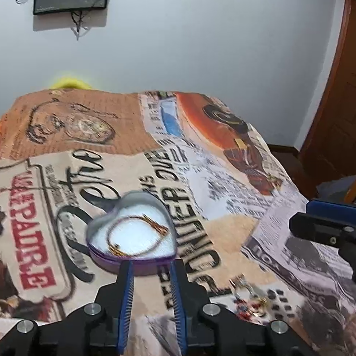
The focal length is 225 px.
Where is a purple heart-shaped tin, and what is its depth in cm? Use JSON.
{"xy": [132, 230], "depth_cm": 25.3}
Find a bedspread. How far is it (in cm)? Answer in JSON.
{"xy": [225, 201], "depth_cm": 31.1}
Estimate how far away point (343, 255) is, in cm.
9.4
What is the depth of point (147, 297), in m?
0.220
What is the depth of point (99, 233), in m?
0.244
